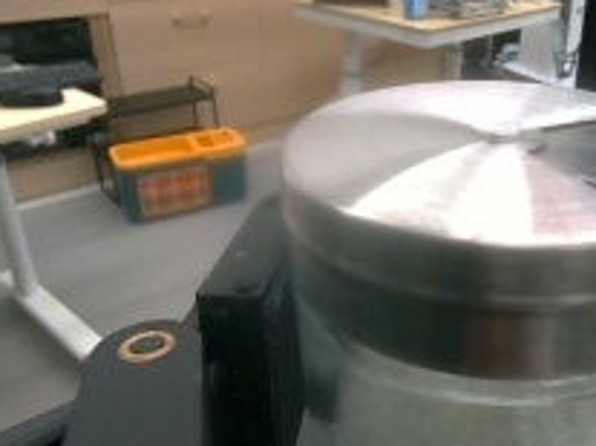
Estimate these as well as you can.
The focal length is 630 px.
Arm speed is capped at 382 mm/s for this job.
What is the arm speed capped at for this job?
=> The arm speed is capped at 382 mm/s.
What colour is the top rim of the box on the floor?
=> Orange
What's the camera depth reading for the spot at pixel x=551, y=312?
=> 2.3 inches
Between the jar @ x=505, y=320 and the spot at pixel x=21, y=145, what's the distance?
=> 91.9 inches
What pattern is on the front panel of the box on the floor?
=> It has a checked, plaid-like pattern.
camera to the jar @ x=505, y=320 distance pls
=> 2.3 inches
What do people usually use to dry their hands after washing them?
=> A towel
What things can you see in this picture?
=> A container with a metal lid, black gripper parts, a box on the floor, desks, a small black rack and cabinets
